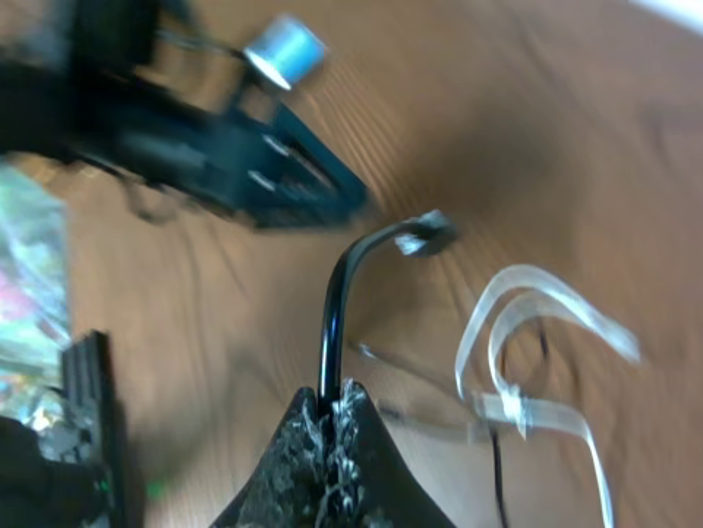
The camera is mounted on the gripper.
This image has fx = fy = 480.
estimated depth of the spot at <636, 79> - 473 mm.
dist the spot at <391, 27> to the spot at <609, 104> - 319 mm.
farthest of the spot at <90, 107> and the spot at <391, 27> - The spot at <391, 27>.
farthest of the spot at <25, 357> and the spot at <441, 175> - The spot at <25, 357>.
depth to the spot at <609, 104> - 472 mm.
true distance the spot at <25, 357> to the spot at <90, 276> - 616 mm.
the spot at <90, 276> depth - 677 mm.
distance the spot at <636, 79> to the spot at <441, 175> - 201 mm.
